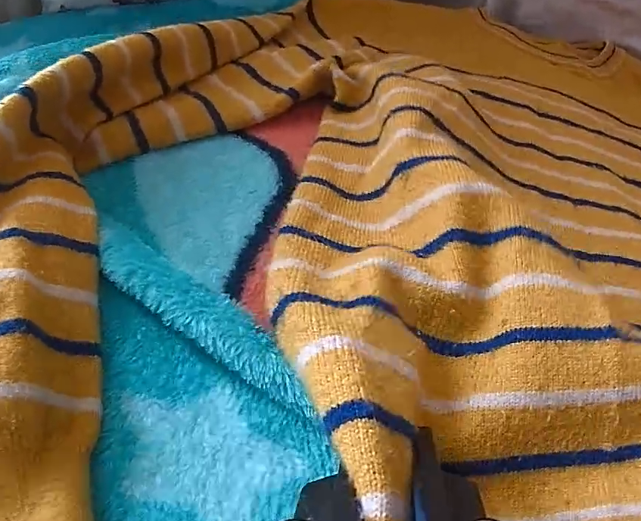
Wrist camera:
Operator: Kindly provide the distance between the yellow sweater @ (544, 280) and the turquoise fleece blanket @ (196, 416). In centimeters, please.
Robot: I'd say 11.6 cm.
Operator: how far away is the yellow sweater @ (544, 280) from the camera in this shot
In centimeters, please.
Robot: Roughly 13.1 cm.
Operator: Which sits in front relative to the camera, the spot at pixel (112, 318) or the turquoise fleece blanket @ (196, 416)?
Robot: Going with the turquoise fleece blanket @ (196, 416).
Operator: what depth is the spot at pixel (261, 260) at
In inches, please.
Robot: Estimated at 7.1 in.
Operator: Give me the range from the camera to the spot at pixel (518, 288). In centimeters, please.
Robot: Approximately 13.2 cm.
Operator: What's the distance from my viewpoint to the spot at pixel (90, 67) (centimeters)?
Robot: Roughly 21.0 cm from the viewpoint.
